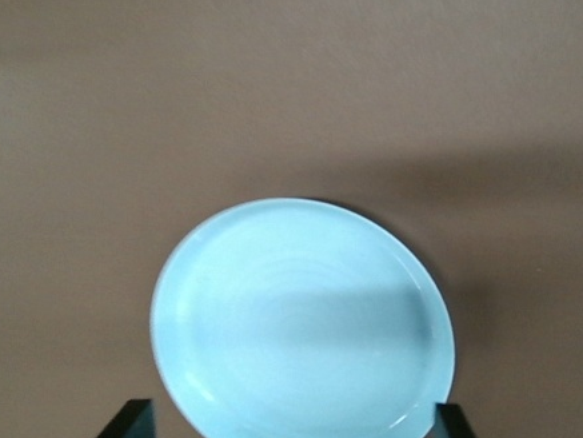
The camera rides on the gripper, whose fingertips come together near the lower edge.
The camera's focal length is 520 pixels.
| distance, fingertips to the plate at (304, 339) | 16.0 centimeters |
